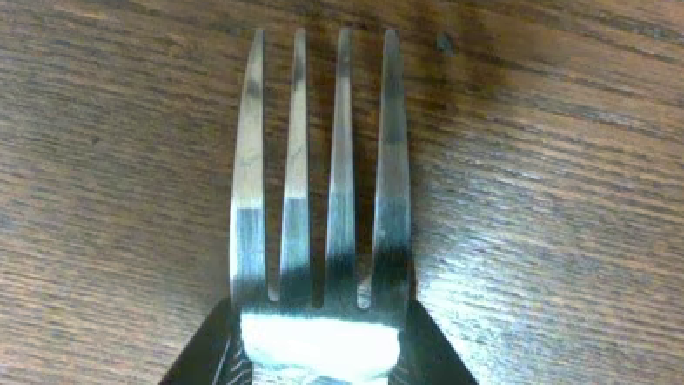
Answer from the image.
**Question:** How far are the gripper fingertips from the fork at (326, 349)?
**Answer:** ~0.6 cm

